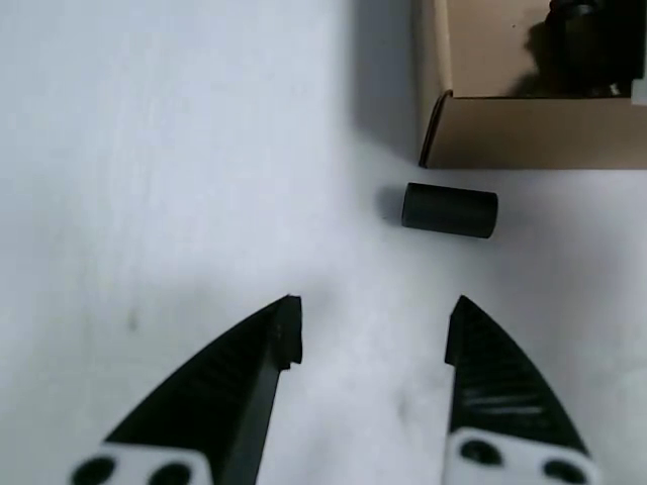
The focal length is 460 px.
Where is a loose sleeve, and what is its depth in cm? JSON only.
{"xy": [450, 209], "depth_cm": 17.8}
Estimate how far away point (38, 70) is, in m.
0.23
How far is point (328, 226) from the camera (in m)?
0.19
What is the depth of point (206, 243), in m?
0.19
